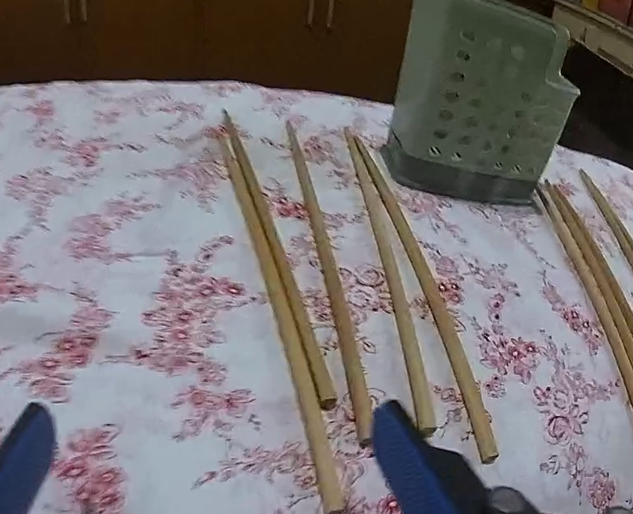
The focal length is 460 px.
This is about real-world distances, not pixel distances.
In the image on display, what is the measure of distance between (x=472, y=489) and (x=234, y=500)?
98 millimetres

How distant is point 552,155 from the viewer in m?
0.458

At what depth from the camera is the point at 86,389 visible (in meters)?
0.165

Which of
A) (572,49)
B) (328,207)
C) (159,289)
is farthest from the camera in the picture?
(572,49)

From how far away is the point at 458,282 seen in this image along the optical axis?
0.262 metres

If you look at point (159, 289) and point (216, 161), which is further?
point (216, 161)

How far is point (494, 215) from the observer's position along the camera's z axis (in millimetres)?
330

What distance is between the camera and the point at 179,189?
279mm

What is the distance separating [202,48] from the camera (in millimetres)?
1323

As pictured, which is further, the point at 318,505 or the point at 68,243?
the point at 68,243

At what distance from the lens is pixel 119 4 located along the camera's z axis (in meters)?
1.177

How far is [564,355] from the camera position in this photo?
0.770 ft

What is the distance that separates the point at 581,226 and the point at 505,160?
0.322 feet

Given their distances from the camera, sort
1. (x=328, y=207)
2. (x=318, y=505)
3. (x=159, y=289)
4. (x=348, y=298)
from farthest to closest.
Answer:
(x=328, y=207), (x=348, y=298), (x=159, y=289), (x=318, y=505)

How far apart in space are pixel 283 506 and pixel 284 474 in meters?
0.013

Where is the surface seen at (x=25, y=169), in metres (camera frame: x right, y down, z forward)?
(-0.201, -0.066, 0.273)

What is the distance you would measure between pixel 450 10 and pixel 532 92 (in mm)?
82

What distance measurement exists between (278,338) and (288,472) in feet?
0.215

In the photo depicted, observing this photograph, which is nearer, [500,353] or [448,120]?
[500,353]

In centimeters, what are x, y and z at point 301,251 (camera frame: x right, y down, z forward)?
(-0.8, -0.3, 25.5)

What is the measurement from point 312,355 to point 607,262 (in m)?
0.279

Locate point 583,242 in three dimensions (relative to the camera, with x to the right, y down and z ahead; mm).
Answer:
(220, -16, 328)

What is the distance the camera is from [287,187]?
0.301 meters
